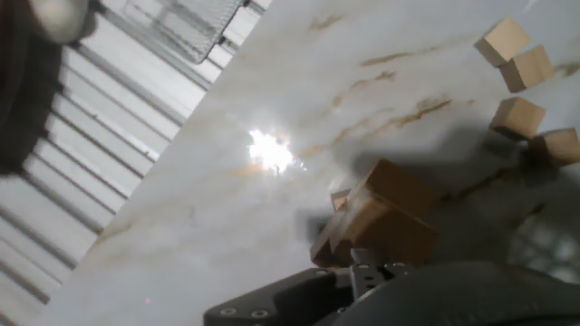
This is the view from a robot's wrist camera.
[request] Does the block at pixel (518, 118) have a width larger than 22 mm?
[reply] yes
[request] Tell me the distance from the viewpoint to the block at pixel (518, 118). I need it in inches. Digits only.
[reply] 14.5
